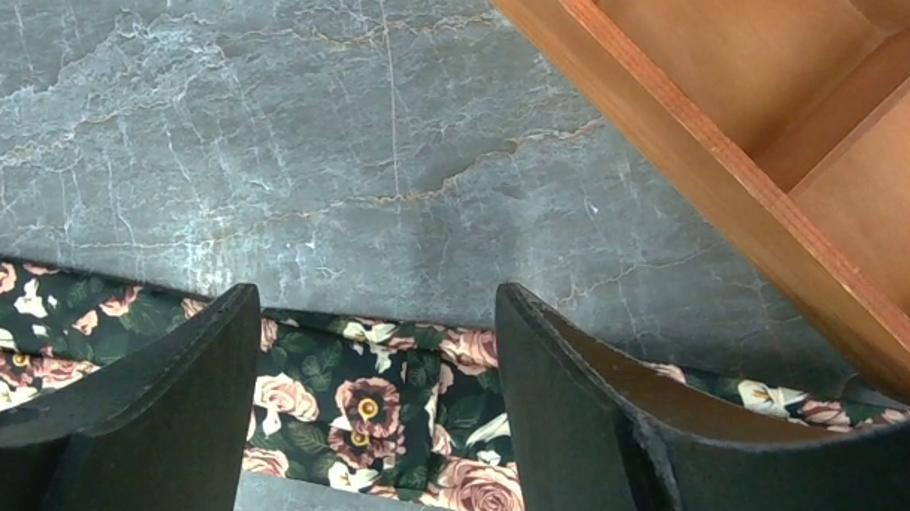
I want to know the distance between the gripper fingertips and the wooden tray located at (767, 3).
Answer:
18.1 centimetres, roughly.
